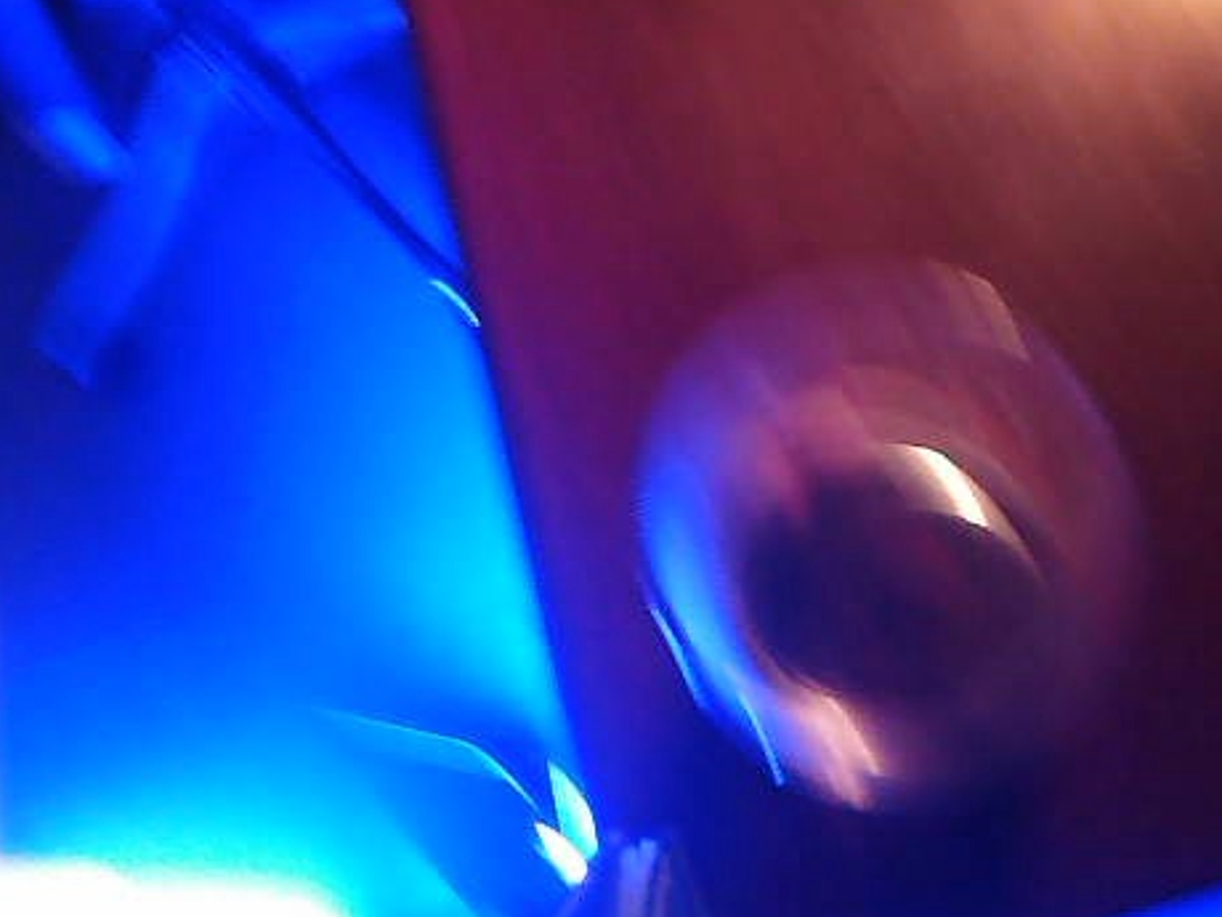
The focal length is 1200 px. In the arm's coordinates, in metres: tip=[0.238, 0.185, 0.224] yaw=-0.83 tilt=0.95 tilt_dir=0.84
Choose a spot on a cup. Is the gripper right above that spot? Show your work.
Cup: at (885, 540)
Where the gripper would land: (826, 877)
Error right in the picture: about 0.014 m
Error up in the picture: about 0.072 m
Picture right, in the arm's axes = (cos(yaw), sin(yaw)) = (cos(-0.83), sin(-0.83)) = (0.675, -0.738)
Picture up, in the arm's axes = (-sin(yaw), cos(yaw)) = (0.738, 0.675)
Move = error right * picture right + error up * picture up = 0.014 * (0.675, -0.738) + 0.072 * (0.738, 0.675) = (0.063, 0.038) m
Target = tip + move = (0.238, 0.185) + (0.063, 0.038) = (0.301, 0.223) m
Distance to move = sqrt(0.063^2 + 0.038^2) = 0.074 m
Lined up (within 0.02 m)? 0.074 >= 0.02, so no
